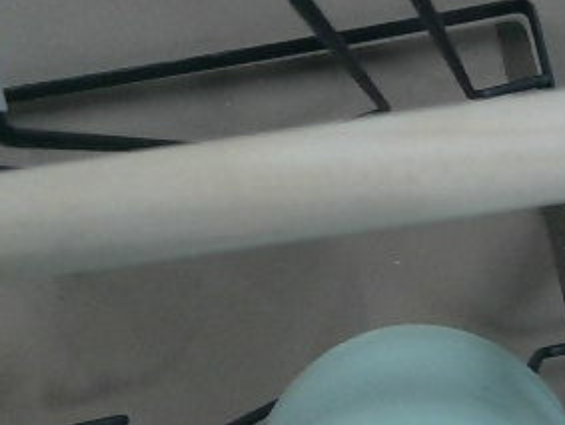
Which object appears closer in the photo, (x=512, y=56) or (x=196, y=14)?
(x=512, y=56)

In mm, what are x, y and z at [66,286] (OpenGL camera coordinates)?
(-67, -22, -304)

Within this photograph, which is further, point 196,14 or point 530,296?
point 196,14

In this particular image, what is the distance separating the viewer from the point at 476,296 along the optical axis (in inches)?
11.01

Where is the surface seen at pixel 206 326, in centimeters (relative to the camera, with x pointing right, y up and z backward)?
(-2.3, -3.5, -29.4)

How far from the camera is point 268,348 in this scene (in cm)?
29.0

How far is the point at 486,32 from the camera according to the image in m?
0.286

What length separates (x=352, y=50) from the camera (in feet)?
0.967

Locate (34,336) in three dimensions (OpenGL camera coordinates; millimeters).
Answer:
(-76, -38, -304)

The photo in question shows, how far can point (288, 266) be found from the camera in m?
0.291

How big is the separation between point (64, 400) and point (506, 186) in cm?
22.2

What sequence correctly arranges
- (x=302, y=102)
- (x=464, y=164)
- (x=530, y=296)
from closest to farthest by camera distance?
(x=464, y=164), (x=530, y=296), (x=302, y=102)

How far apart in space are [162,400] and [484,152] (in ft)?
0.680

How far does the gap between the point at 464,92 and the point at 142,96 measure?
0.104 meters

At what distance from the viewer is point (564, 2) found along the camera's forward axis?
282mm

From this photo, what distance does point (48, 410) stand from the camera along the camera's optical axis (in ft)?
0.989

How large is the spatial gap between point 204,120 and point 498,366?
157 millimetres

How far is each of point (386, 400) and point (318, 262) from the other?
0.477 feet

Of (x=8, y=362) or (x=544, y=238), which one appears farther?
(x=8, y=362)

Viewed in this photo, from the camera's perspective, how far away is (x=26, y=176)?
119 mm

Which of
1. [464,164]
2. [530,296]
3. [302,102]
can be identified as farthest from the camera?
[302,102]

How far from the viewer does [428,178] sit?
0.108 meters

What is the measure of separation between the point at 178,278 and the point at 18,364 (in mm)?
56
